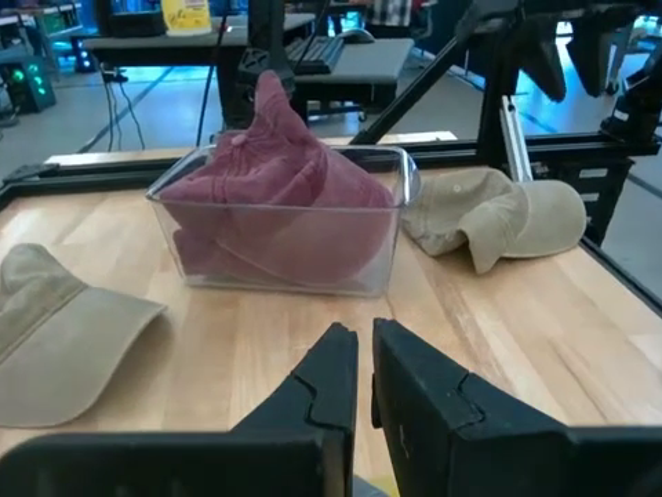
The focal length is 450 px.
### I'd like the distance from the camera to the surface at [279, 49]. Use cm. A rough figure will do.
59 cm.

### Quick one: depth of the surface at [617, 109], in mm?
That's 738 mm.

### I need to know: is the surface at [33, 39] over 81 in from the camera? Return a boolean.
true

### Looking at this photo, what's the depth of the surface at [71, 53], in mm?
The depth is 4755 mm.

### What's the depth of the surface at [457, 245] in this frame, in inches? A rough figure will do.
It's roughly 18 in from the lens.

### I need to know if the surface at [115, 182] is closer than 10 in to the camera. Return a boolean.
false

